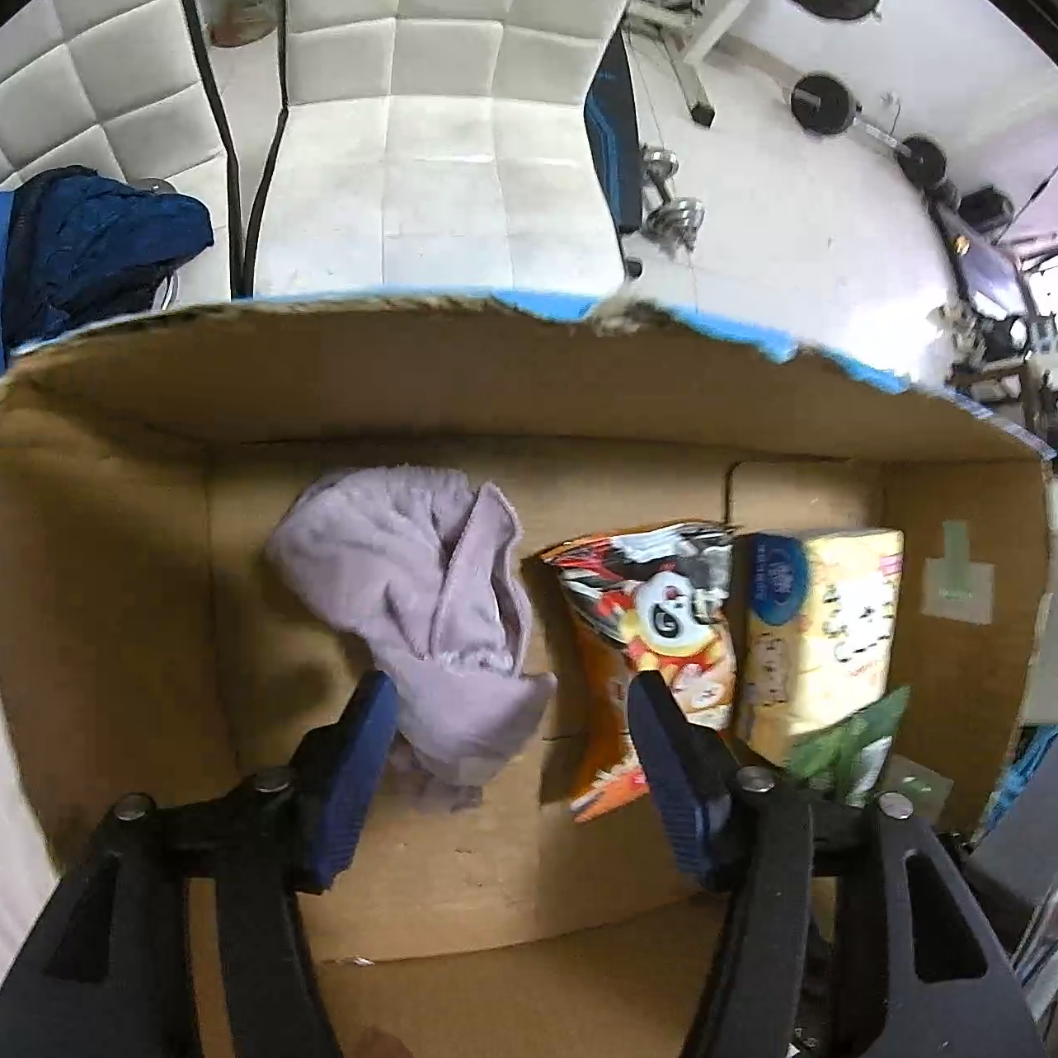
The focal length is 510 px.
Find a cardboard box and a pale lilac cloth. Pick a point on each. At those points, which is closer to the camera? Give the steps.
Cardboard box: at (144, 453), depth ~ 11.5 cm
Pale lilac cloth: at (402, 557), depth ~ 14.6 cm
Comparison: 11.5 < 14.6
Closer: cardboard box
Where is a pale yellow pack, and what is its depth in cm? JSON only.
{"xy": [823, 594], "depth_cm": 16.3}
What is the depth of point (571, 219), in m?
0.521
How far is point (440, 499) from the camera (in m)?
0.159
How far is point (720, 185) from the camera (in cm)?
100.4
